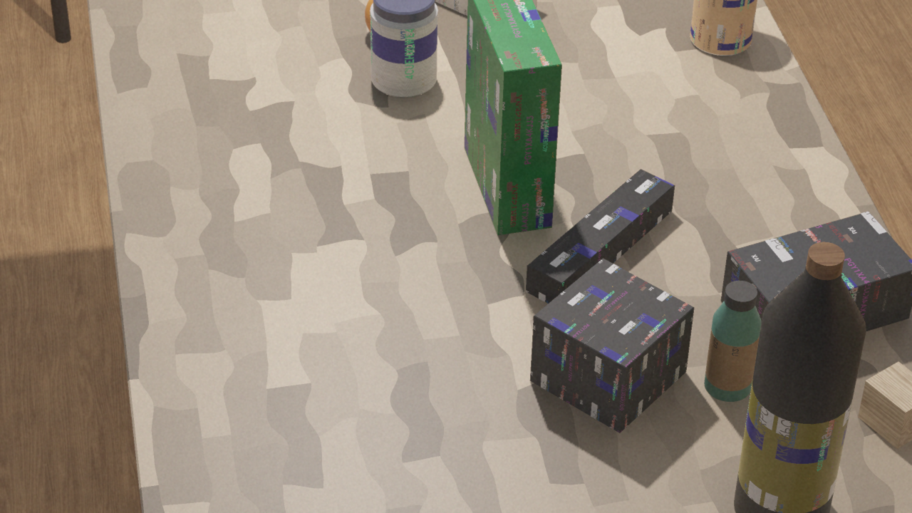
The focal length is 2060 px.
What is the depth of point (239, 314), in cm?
209.8
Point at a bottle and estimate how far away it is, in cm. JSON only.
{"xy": [801, 391], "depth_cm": 175.3}
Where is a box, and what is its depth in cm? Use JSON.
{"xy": [512, 112], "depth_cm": 209.3}
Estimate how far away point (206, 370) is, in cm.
203.5
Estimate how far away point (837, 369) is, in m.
1.738
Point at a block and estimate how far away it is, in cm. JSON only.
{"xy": [889, 404], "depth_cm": 195.3}
